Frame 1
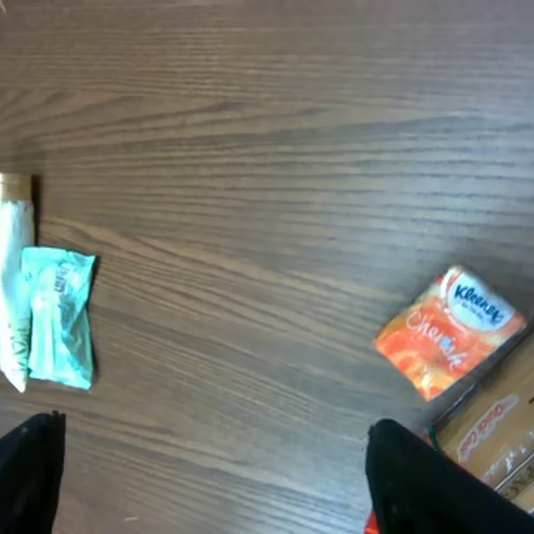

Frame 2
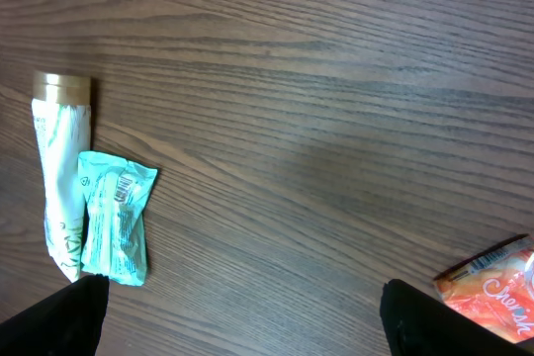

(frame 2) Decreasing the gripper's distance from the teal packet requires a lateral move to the left.
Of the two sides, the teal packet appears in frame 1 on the left.
